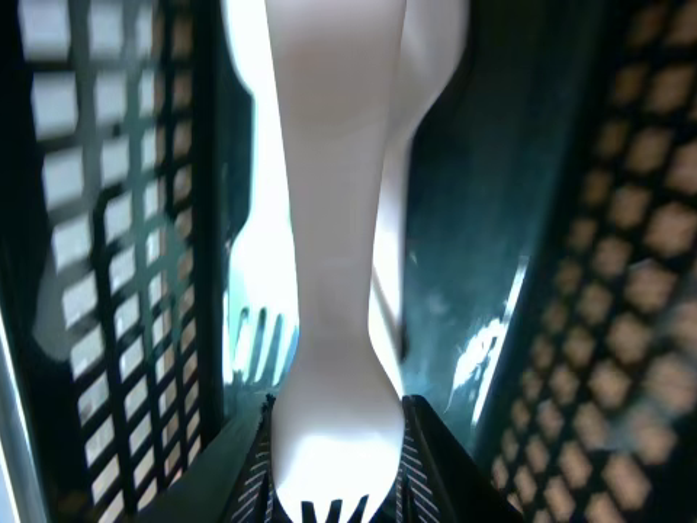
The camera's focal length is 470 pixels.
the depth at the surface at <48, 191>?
About 8.0 cm
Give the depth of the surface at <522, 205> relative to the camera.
About 14.1 cm
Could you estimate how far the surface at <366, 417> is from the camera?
About 9.1 cm
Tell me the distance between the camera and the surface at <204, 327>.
About 15.8 cm
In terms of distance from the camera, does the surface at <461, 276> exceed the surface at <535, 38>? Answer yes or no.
Yes
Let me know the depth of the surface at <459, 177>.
About 13.9 cm
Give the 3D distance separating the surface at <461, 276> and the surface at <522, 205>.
About 2.8 cm
